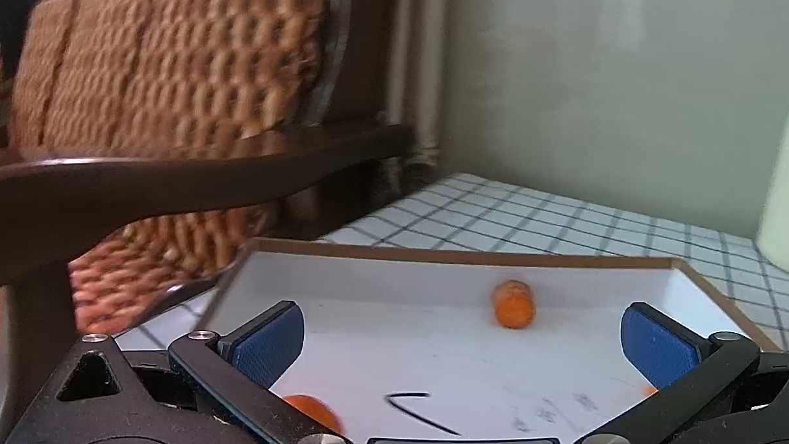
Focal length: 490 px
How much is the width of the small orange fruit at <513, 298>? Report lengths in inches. Approximately 1 inch
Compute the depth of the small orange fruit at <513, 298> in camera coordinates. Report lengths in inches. Approximately 13 inches
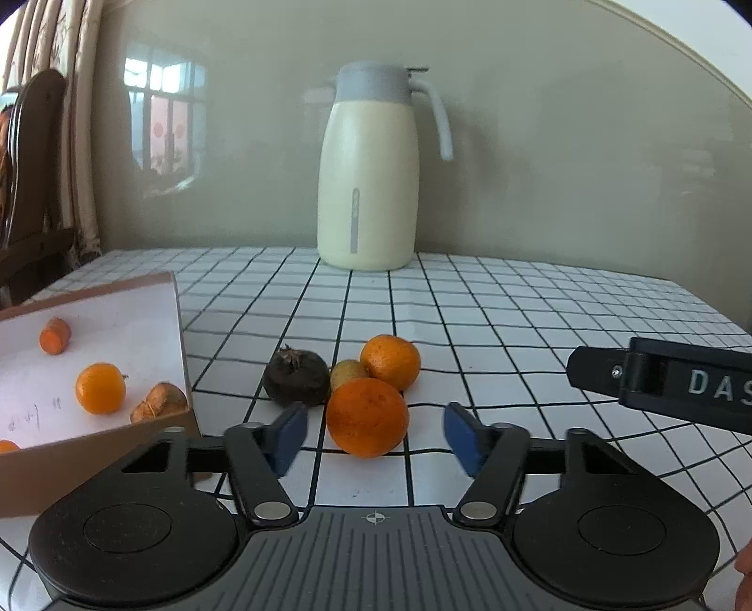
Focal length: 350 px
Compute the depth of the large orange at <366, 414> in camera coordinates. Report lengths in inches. Approximately 6 inches
